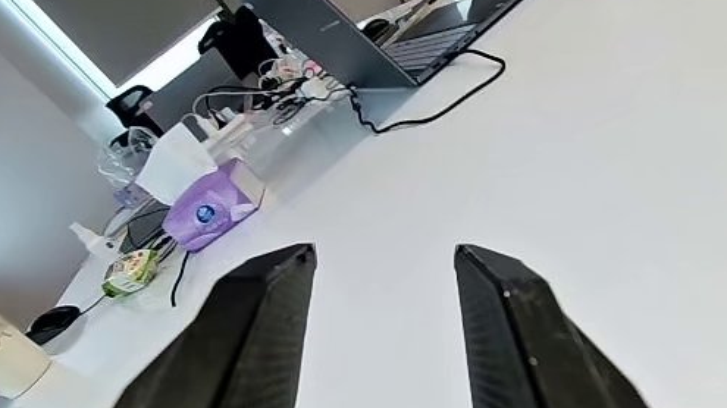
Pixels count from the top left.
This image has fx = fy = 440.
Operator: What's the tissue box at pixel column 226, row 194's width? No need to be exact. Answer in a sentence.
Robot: The span of the tissue box at pixel column 226, row 194 from edge to edge is 8cm.
